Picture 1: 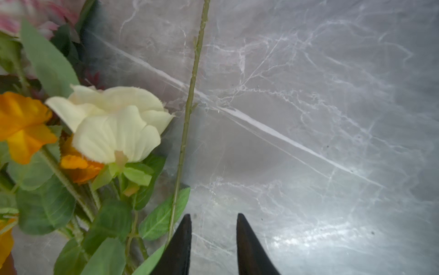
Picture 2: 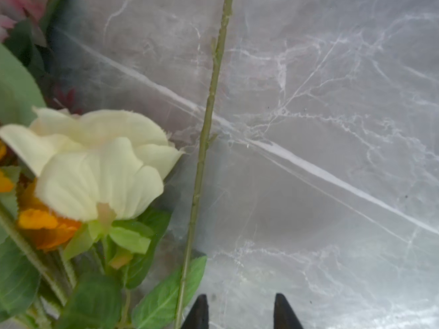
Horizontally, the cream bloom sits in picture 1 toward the left.
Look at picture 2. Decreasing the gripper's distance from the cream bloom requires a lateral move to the left.
